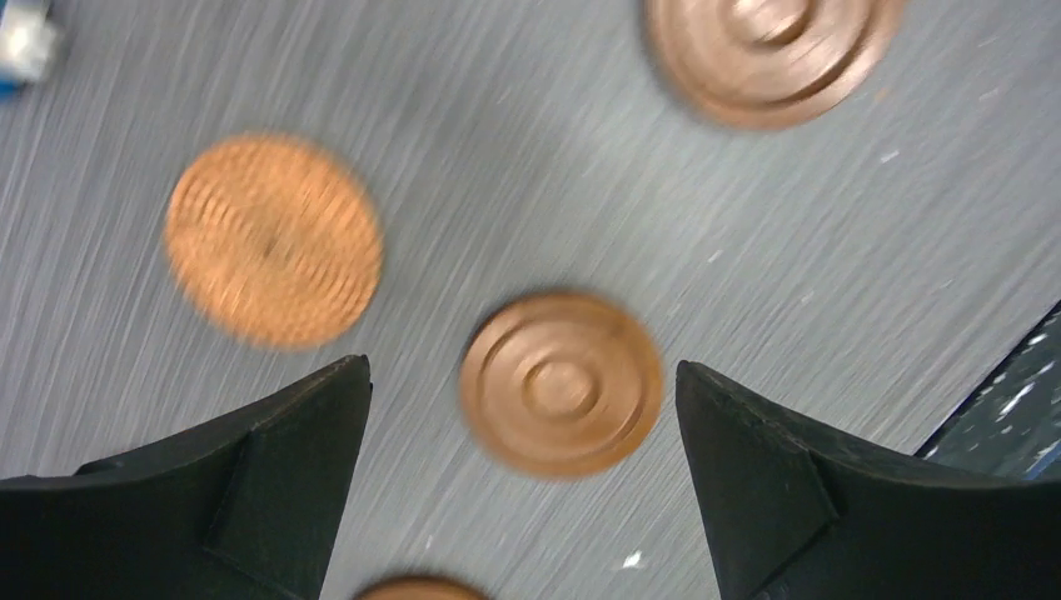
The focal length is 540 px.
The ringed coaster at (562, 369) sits 28.9 centimeters from the camera.
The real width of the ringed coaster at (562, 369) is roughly 10.7 centimeters.
